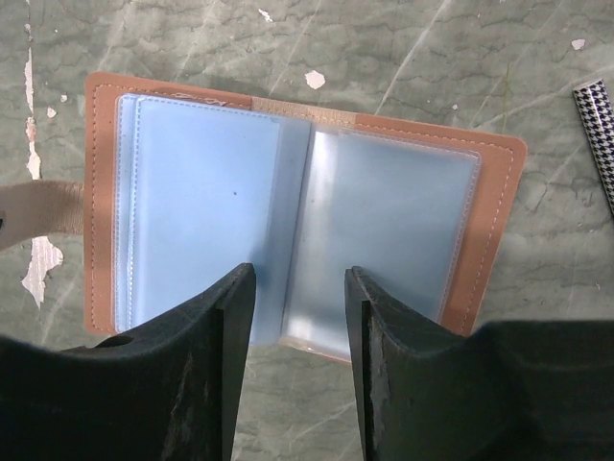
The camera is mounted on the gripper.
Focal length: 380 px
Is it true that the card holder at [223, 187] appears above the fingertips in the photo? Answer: yes
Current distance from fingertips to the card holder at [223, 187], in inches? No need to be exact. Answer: 2 inches
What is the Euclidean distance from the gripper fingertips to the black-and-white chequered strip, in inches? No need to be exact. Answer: 5 inches
